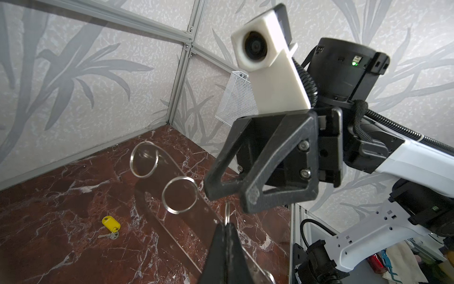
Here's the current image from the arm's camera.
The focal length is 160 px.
Laterally, the small yellow-tagged key lies away from the gripper tips by 28.0 cm left.
The approach depth from the fingertips to the small yellow-tagged key is about 20.8 cm.
